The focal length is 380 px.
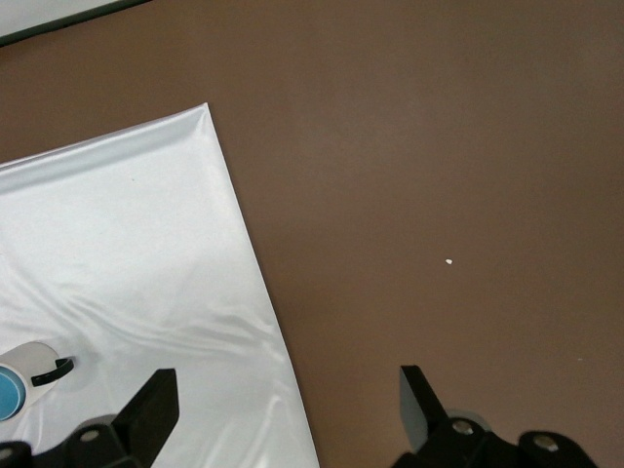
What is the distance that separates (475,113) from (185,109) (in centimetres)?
45.1

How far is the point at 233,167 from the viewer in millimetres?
590

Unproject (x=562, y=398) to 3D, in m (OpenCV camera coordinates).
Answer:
(0.431, 0.284, 0.650)

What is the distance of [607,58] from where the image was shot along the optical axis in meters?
0.58

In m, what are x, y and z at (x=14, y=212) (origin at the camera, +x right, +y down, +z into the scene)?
(-0.472, -0.037, 0.588)

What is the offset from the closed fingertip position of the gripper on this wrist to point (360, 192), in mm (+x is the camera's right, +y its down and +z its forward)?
(84, -128, 436)

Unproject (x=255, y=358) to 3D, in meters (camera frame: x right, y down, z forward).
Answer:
(-0.097, 0.204, 0.627)

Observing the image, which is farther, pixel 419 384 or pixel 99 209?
pixel 99 209

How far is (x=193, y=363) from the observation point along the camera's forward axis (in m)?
0.63

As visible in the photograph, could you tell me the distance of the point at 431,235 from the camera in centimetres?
61.1

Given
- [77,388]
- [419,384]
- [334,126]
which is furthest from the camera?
[77,388]

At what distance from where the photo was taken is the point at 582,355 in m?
0.64

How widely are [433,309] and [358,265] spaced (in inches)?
5.79

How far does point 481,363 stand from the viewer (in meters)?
0.64

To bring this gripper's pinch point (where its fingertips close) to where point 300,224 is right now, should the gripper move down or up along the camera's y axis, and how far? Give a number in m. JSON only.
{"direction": "up", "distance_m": 0.077}

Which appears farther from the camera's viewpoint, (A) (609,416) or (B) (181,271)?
(A) (609,416)

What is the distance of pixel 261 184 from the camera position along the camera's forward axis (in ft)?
1.95

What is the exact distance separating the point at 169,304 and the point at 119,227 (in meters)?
0.15

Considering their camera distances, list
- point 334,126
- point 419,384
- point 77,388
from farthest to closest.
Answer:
point 77,388
point 334,126
point 419,384

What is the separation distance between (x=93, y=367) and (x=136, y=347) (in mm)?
82

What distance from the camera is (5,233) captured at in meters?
0.59

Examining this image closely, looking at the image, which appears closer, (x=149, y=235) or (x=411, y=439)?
(x=411, y=439)

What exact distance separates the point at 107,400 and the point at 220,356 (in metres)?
0.21

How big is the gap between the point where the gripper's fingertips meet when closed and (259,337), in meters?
0.48

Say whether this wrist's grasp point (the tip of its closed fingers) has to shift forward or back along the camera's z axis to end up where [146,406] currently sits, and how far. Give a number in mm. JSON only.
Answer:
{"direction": "back", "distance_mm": 42}

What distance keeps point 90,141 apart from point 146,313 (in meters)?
0.28

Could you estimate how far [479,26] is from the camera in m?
0.57
